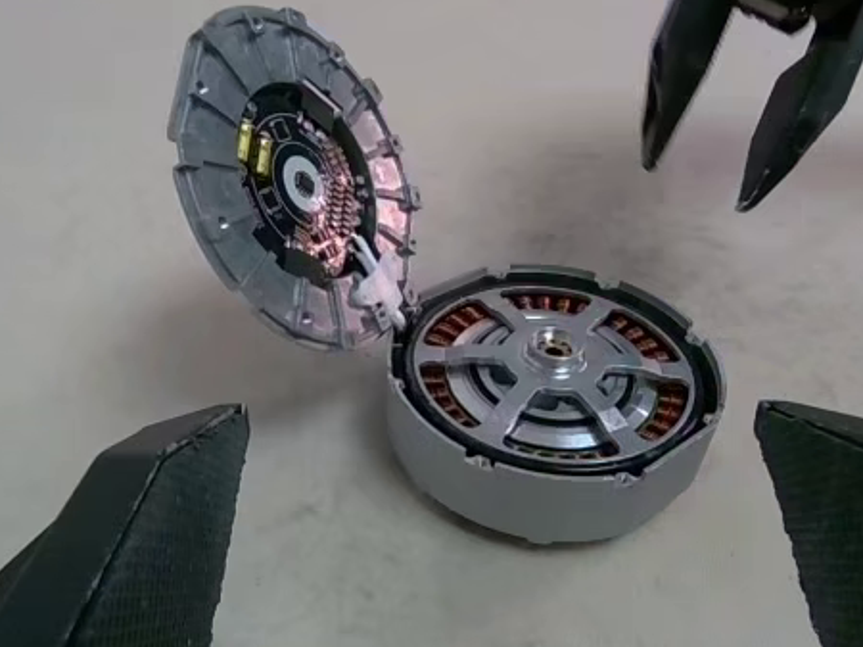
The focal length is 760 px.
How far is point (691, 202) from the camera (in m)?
0.30
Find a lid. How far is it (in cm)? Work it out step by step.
Position in the image: (296, 194)
Opposite edges: (224, 10), (360, 345)
Size in pixels = sqrt((360 - 224)^2 + (345 - 10)^2) = 362 px
Physical size ≈ 7.7 cm
Depth = focal length * physical size / size in pixels = 760 * 7.7 / 362 = 16.2 cm
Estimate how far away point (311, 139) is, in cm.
18.0
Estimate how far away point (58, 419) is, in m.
0.19
